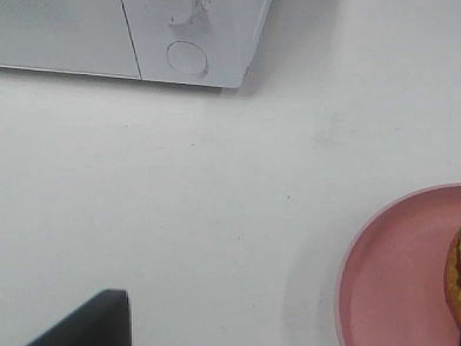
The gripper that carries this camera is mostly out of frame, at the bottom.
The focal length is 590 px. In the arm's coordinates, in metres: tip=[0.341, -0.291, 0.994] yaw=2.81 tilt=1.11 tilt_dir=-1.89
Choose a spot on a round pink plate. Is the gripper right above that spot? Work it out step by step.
Round pink plate: pixel (395, 334)
Spot straight below the gripper: below the picture
Gap right in the picture: about 0.063 m
Gap up in the picture: about 0.128 m
Picture right, in the arm's axes = (cos(yaw), sin(yaw)) = (cos(2.81), sin(2.81)) = (-0.946, 0.326)
Picture up, in the arm's axes = (-sin(yaw), cos(yaw)) = (-0.326, -0.946)
Move = gap right * picture right + gap up * picture up = 0.063 * (-0.946, 0.326) + 0.128 * (-0.326, -0.946) = (-0.101, -0.101) m
Goal = tip + move = (0.341, -0.291) + (-0.101, -0.101) = (0.240, -0.392) m
Distance to move = sqrt((-0.101)^2 + (-0.101)^2) = 0.143 m
Lined up (within 0.02 m)? 0.143 >= 0.02, so no
